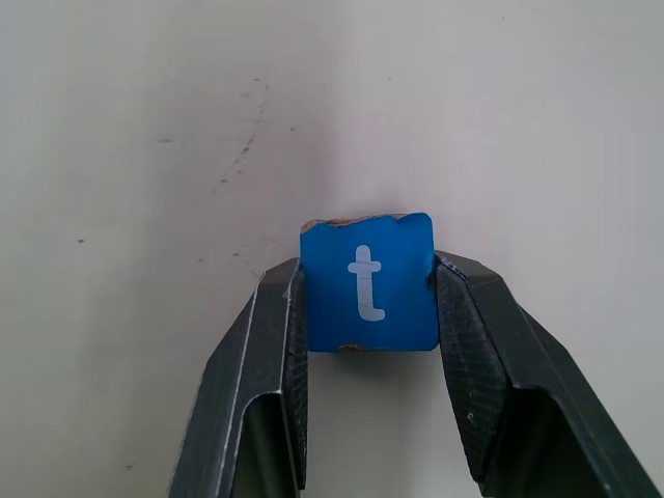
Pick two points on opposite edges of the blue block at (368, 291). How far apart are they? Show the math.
True size: about 3.0 cm
Endpoints: (365, 219), (372, 348)
Size in pixels = sqrt((372 - 365)^2 + (348 - 219)^2) = 129 px
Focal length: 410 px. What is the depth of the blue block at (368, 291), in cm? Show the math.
Distance from the camera = focal length * true size / size in pixels = 410 * 3.0 / 129 = 9.5 cm
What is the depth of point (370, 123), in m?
0.116
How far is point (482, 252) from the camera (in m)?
0.110
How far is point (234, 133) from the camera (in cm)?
11.4
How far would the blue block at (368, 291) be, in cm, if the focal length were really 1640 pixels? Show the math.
Distance from the camera = focal length * true size / size in pixels = 1640 * 3.0 / 129 = 38.1 cm
